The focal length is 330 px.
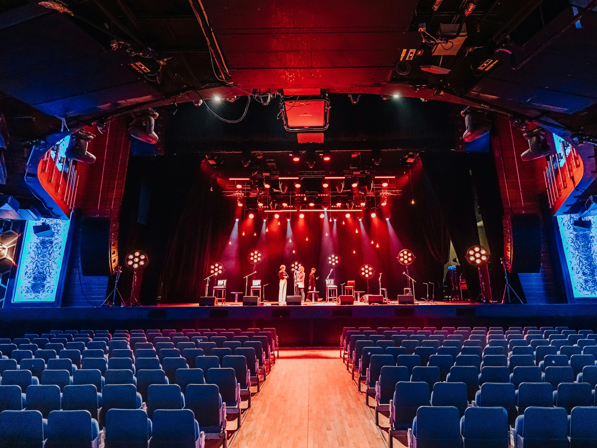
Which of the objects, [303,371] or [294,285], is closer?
[303,371]

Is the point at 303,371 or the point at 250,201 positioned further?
the point at 250,201

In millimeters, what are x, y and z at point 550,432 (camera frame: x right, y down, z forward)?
(2213, 1824, 2845)

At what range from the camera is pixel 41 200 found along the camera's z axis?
853 centimetres

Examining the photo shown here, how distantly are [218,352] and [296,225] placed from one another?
12685 millimetres

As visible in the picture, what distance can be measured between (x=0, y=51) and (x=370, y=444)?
6470 mm

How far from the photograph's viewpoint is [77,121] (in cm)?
614

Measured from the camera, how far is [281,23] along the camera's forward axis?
3.77 m

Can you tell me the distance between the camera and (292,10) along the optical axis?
11.7 ft

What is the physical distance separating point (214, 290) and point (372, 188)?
26.8 feet

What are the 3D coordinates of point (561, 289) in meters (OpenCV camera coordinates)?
(8.63, 2.13, 10.66)

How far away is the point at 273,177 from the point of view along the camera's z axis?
506 inches

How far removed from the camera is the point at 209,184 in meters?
13.9

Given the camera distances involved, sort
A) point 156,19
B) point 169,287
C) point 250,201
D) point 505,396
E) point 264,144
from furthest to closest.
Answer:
point 250,201 > point 169,287 > point 264,144 > point 156,19 > point 505,396

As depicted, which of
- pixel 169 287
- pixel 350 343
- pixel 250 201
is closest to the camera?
pixel 350 343

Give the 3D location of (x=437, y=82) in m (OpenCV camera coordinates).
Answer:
(2.45, -2.48, 5.80)

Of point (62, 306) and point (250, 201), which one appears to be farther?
point (250, 201)

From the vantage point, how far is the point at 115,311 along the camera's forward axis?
1000cm

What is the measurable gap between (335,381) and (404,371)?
2.71 meters

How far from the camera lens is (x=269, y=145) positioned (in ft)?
35.2

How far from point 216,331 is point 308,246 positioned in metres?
9.97

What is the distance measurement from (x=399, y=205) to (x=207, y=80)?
12.1 metres

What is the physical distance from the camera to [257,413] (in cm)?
517
